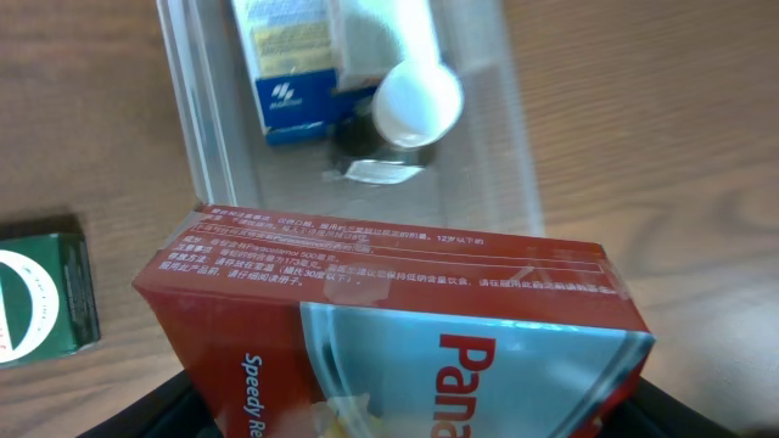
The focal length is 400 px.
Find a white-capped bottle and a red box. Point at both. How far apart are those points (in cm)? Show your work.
White-capped bottle: at (416, 104), depth ≈ 14.2 cm
Red box: at (402, 329), depth ≈ 5.6 cm
Offset in the image plane ≈ 5.7 cm
Depth offset = 14.2 - 5.6 = 8.6 cm
Total distance = √(offset in the image plane² + depth offset²) = √(5.7² + 8.6²) = 10.3 cm
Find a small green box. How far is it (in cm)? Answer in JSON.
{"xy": [41, 292], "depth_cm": 19.6}
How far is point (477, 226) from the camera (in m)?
0.27
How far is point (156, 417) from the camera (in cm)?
6.0
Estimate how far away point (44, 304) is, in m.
0.20
